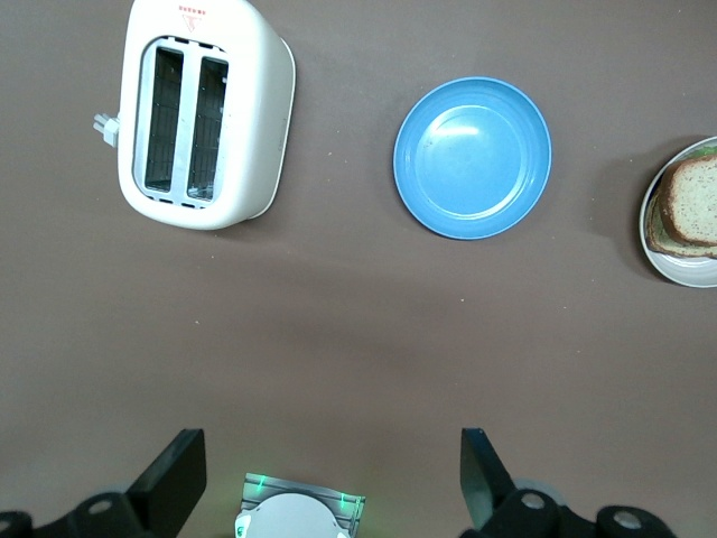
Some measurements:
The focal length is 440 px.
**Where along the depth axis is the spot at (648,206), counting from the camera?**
0.572 meters

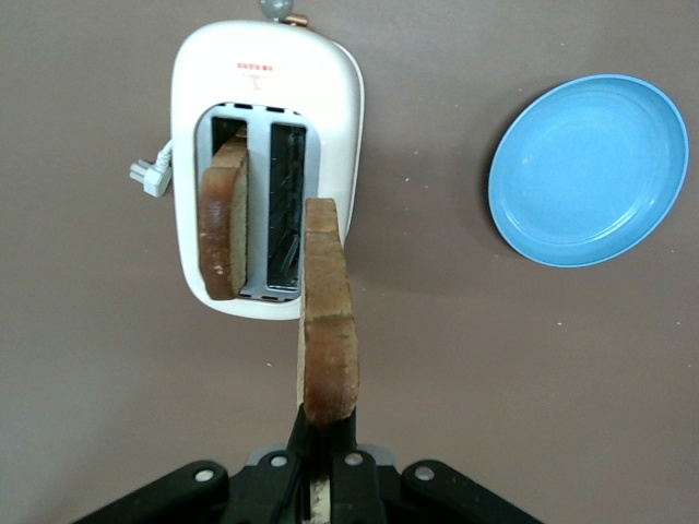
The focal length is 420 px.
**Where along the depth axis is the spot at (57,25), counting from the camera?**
0.410 meters

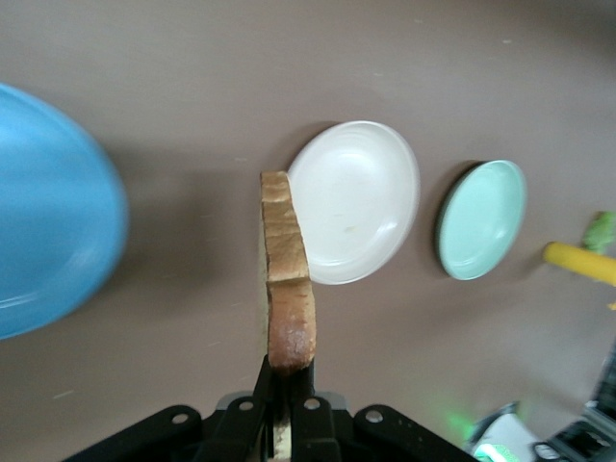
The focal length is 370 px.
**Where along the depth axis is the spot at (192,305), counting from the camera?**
0.408 meters

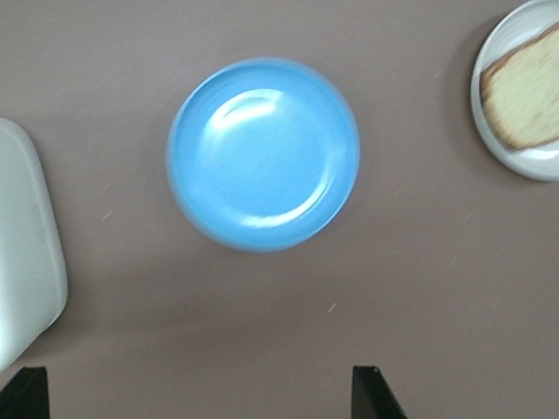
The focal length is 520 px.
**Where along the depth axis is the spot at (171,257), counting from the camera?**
0.562 meters

